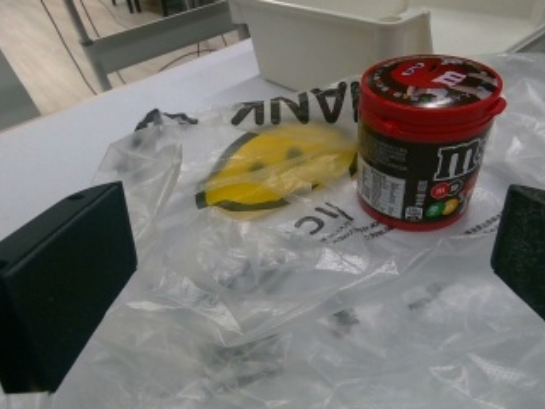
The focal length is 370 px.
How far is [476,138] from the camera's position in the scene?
161mm

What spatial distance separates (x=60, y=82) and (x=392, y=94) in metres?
2.59

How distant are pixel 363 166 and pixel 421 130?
0.141ft

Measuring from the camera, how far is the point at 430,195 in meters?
0.18

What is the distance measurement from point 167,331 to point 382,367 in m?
0.09

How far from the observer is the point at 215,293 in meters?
0.16

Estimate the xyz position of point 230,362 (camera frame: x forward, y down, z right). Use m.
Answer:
(0.148, 0.063, -0.017)

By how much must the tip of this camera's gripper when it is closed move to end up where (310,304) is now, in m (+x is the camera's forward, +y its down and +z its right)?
(0.047, 0.041, 0.002)

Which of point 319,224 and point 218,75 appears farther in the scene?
point 218,75

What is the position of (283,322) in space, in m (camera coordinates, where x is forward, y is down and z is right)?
(0.150, 0.048, 0.005)

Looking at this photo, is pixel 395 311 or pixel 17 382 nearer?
pixel 17 382

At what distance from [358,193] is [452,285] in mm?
75

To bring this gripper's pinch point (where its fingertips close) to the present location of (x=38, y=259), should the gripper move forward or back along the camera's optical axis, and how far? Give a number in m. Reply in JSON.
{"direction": "back", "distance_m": 0.049}

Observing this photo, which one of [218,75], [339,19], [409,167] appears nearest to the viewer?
[409,167]

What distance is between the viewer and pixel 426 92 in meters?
0.16

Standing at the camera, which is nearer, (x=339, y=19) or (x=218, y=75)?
(x=339, y=19)

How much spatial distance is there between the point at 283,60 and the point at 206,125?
13.9 cm

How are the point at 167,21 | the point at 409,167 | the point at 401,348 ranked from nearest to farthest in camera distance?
the point at 401,348, the point at 409,167, the point at 167,21

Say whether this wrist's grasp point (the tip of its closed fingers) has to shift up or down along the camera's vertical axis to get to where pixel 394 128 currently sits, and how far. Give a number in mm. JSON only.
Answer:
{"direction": "up", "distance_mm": 36}

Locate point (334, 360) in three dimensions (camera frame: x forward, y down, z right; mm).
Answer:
(146, 62, 25)

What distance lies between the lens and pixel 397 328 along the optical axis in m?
0.15

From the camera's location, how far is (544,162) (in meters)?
0.20

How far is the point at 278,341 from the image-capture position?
154mm

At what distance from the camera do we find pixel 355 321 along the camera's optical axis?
0.16 meters

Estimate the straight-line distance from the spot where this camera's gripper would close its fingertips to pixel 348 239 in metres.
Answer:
0.08

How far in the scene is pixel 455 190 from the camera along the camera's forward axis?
17.9cm

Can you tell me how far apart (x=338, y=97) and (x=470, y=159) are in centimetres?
9.2
